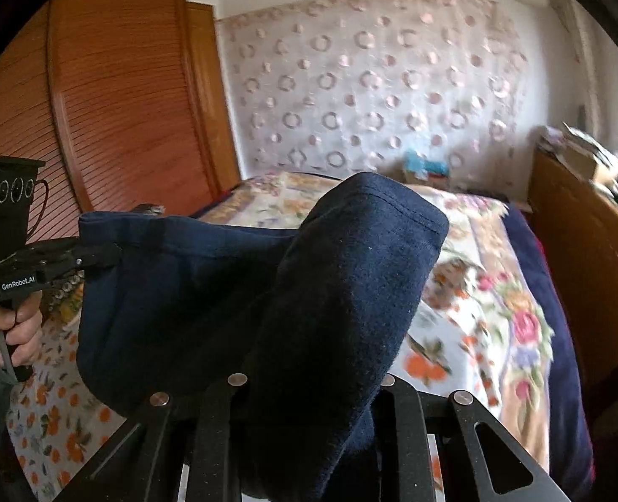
What is the true 3D distance from the wooden slatted wardrobe @ [114, 104] to the thick navy cloth @ [346, 298], in centimetres?
107.5cm
Is the wooden slatted wardrobe @ [114, 104] located more distant from the camera compared to the thick navy cloth @ [346, 298]? Return a boolean.
True
Determine the distance from the point at [308, 42] to the point at [252, 130]. Answer in centimetres.
86.6cm
Between the point at [286, 214] and the point at [457, 274], what's the distance, in centimetres?
73.1cm
Tell me the distance from the viewpoint to the point at [457, 274]. Answer in centimetres.
66.4cm
I want to know how far the point at [106, 161] is from the camera. Answer in centimetres.
68.3cm
From this vantage point, how far off is the point at [286, 214], in centimetres?
111.9cm
Distance from the point at [506, 187] to the point at [106, 161], in centimetres?
233.5cm
